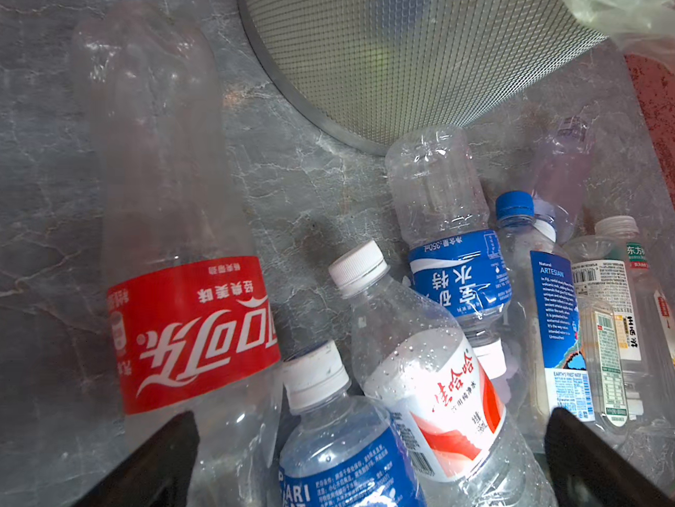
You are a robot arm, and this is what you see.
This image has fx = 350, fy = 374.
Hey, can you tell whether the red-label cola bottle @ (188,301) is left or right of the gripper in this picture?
left
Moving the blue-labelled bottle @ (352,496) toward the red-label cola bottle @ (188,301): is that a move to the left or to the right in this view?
left
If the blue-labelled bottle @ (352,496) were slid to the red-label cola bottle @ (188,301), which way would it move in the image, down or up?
up
